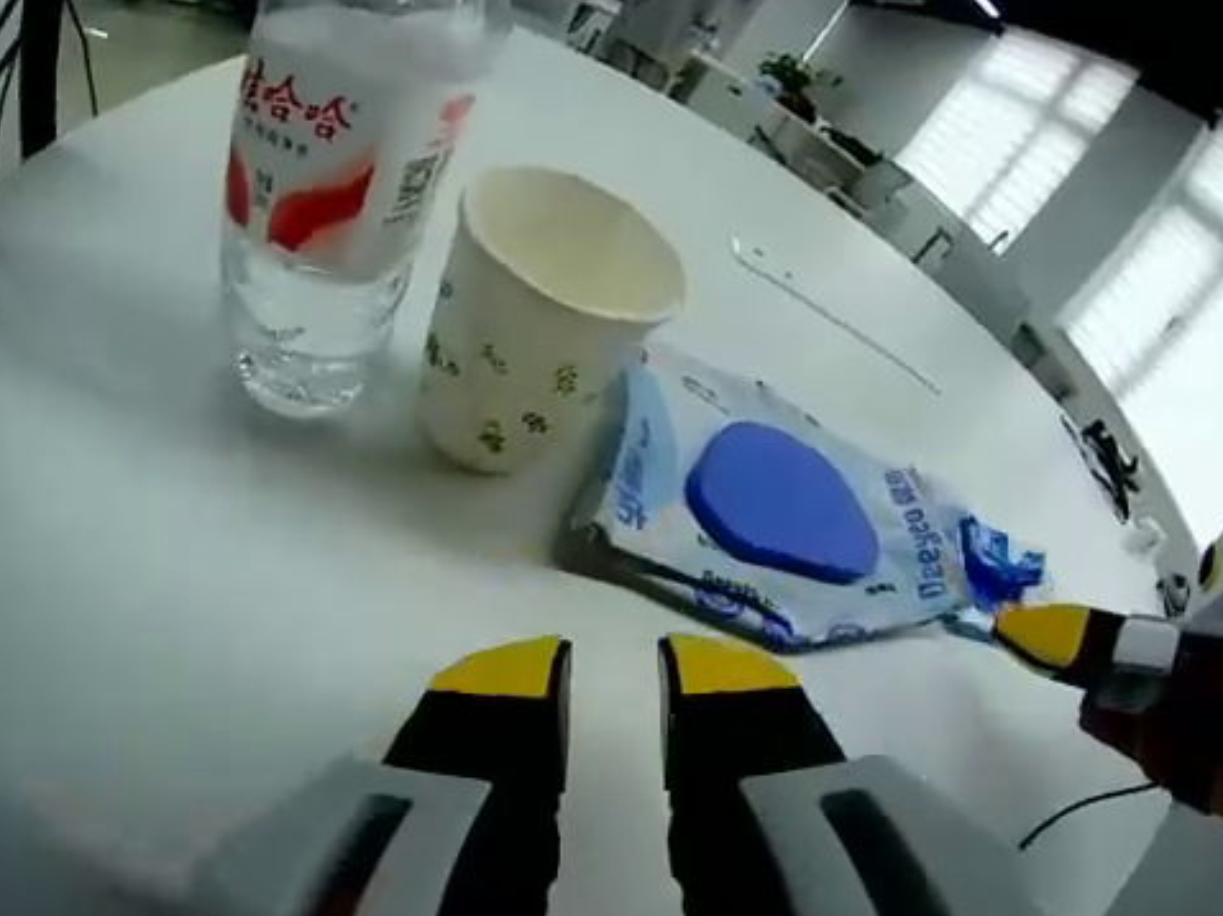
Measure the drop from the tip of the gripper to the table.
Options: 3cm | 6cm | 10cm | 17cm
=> 3cm
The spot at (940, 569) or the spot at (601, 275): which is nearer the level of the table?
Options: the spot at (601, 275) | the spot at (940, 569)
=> the spot at (940, 569)
